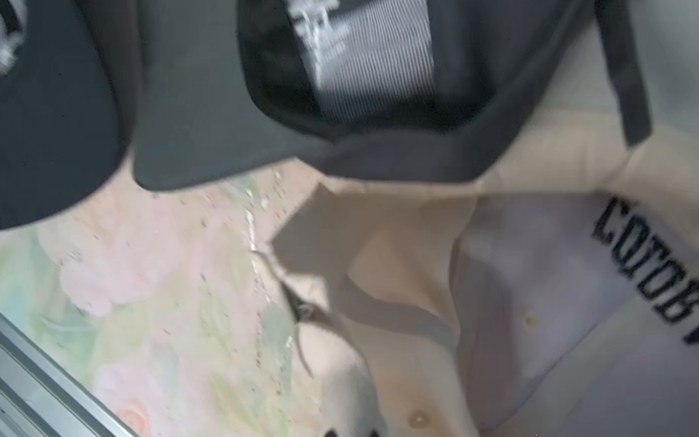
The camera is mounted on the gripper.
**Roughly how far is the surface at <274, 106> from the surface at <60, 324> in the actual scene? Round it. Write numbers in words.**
nine inches

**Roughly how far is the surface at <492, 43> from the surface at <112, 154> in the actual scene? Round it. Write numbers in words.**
nine inches

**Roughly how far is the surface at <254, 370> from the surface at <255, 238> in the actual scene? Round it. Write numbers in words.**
three inches

